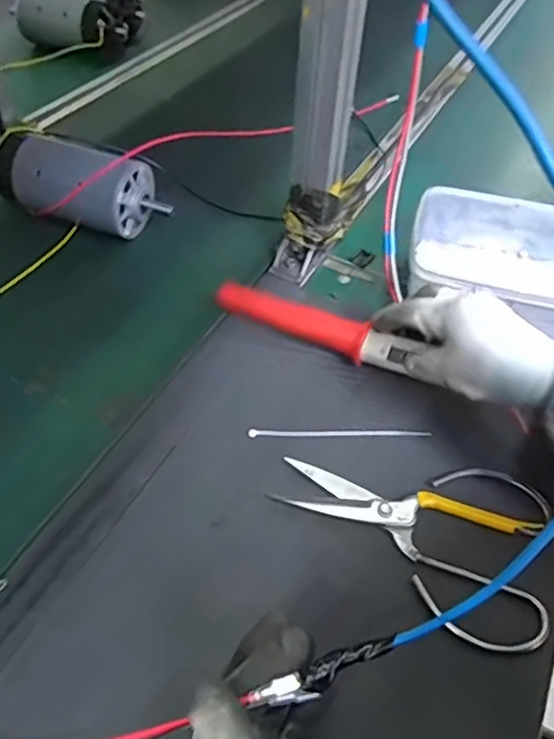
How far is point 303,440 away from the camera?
49.6 centimetres

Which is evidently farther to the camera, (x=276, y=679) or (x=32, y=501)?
(x=32, y=501)

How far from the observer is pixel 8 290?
2.080 ft

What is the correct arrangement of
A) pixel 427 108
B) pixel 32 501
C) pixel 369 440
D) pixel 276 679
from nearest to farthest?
pixel 276 679 → pixel 32 501 → pixel 369 440 → pixel 427 108

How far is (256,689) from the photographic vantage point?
0.291 meters

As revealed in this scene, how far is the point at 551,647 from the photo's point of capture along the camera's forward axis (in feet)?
1.323

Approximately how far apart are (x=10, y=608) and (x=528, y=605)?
0.343m

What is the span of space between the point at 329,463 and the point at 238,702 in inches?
8.67

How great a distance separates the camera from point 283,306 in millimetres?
558

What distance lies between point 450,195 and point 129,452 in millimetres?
416

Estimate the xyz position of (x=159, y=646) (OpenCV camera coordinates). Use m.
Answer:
(-0.073, 0.172, 0.383)

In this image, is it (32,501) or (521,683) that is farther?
(32,501)

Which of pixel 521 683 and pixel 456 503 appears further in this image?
pixel 456 503

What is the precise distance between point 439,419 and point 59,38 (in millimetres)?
857

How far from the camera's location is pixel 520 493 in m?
0.475

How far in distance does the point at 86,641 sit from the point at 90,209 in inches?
16.90

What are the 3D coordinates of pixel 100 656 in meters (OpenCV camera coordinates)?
(-0.109, 0.176, 0.377)

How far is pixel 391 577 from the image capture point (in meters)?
0.422

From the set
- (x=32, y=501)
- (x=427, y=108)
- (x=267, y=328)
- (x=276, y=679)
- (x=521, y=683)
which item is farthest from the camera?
(x=427, y=108)

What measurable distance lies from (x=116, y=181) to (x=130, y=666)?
45.8cm

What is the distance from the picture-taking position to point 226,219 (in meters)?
0.677

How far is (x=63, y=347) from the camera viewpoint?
0.557 m

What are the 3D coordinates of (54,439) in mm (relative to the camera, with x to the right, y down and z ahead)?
(-178, 56, 490)
